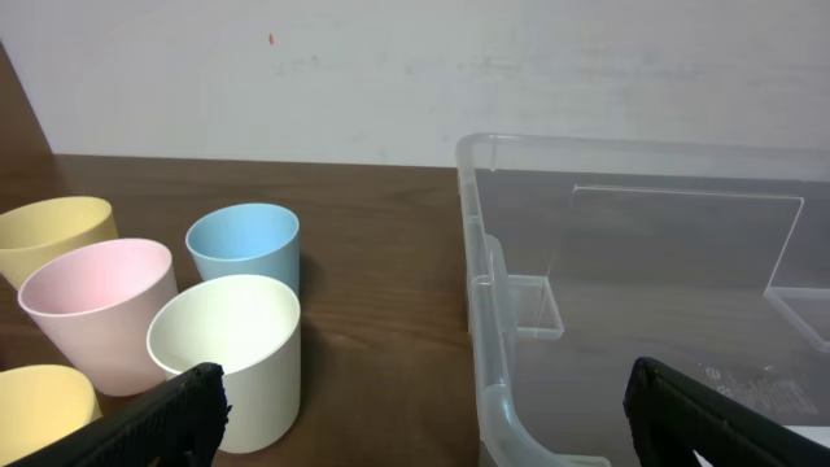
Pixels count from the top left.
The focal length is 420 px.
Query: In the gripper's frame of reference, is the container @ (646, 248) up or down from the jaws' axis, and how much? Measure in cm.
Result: 10.2 cm down
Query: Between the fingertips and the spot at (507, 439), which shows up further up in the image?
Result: the fingertips
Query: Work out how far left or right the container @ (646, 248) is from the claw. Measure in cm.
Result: 20.2 cm to the right
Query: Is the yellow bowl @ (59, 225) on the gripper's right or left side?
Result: left
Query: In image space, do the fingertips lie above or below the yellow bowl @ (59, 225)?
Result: below
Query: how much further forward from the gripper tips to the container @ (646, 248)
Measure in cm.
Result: about 25.7 cm
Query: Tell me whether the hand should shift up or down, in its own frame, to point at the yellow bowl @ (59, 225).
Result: down
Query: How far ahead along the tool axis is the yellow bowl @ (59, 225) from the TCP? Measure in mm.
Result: about 225 mm
